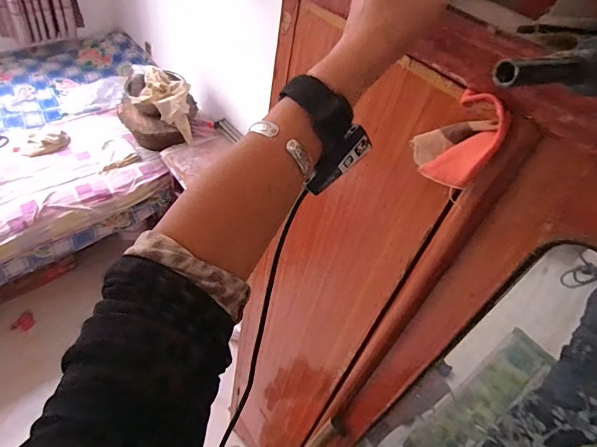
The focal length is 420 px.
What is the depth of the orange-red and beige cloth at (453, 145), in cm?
40.6
